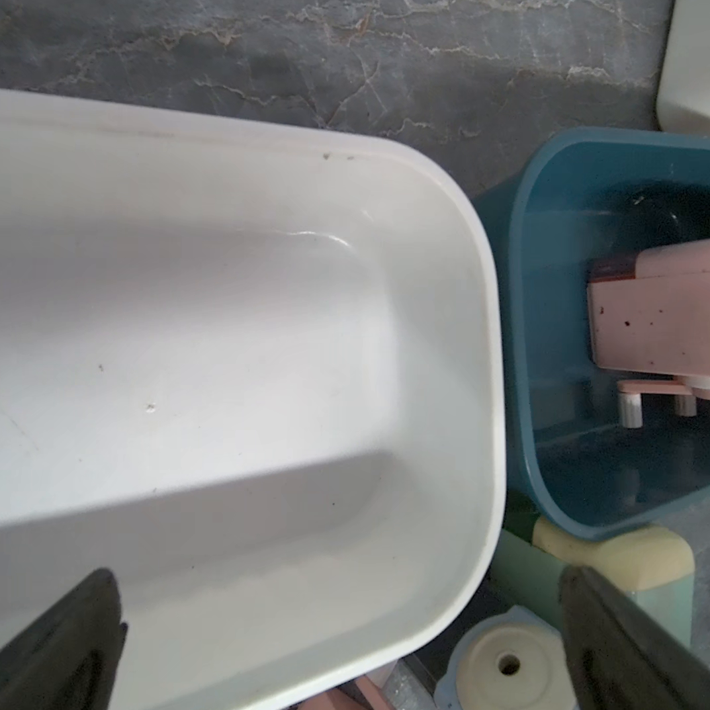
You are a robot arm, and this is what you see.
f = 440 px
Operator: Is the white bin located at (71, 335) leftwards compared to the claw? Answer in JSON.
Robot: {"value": true}
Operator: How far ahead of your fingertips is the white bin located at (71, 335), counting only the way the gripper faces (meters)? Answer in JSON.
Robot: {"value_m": 0.087}
